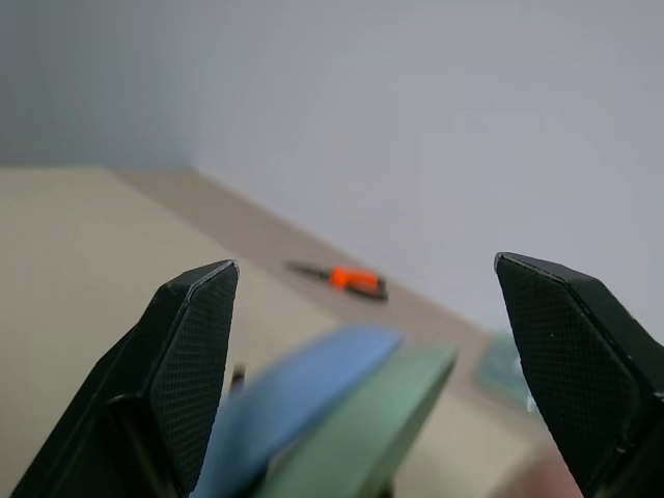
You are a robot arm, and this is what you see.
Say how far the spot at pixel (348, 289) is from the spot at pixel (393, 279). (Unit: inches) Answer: approx 3.4 inches
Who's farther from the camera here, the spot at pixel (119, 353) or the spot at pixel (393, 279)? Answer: Looks like the spot at pixel (393, 279).
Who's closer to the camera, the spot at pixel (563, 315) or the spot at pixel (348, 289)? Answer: The spot at pixel (563, 315) is closest.
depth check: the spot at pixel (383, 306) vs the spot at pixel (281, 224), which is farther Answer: The spot at pixel (281, 224) is farther.
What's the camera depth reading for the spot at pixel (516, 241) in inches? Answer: 21.7 inches from the camera.
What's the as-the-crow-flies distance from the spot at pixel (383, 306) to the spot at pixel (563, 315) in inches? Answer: Estimated: 20.7 inches.
